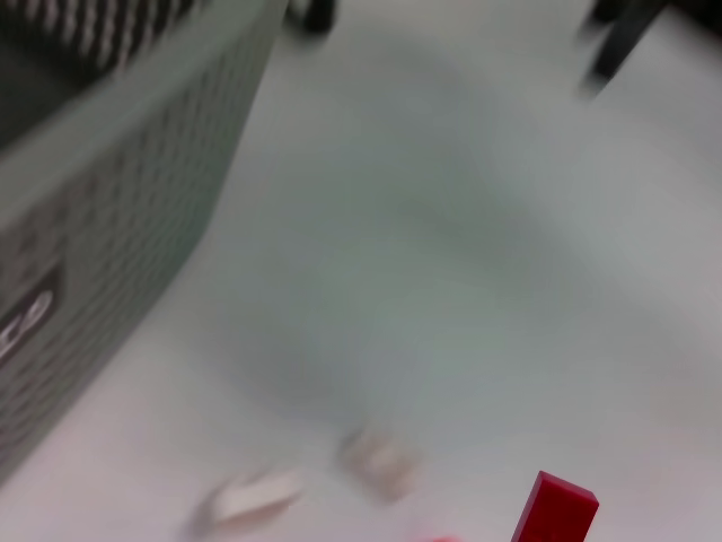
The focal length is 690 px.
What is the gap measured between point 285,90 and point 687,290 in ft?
0.875

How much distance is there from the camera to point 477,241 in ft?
1.243

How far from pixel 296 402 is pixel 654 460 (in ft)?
0.603

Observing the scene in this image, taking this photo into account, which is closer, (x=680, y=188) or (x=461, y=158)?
(x=461, y=158)

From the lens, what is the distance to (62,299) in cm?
17.8

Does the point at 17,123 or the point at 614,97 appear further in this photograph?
the point at 614,97

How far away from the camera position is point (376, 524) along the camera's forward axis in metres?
0.274

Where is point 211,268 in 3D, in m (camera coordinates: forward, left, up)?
(0.309, 0.064, 0.003)

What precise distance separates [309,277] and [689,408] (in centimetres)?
21.5

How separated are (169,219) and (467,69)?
0.292 metres

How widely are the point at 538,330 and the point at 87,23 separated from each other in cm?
26.4

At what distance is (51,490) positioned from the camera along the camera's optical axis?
0.238m

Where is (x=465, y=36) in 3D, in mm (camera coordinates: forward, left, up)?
(482, -78, 166)

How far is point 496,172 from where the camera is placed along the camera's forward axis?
1.363 ft

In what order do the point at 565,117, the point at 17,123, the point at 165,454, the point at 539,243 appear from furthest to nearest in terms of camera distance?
the point at 565,117 > the point at 539,243 > the point at 17,123 > the point at 165,454

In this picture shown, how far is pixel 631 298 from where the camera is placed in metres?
0.398

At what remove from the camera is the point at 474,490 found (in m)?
0.297

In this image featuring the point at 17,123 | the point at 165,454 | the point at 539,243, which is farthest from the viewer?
the point at 539,243

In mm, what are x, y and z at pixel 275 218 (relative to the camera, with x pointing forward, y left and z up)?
(337, 38, 28)

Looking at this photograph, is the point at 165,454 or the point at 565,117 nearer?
the point at 165,454

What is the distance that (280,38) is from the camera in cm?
41.6

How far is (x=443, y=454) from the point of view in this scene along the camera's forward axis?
301mm

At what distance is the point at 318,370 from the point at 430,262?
0.305 ft
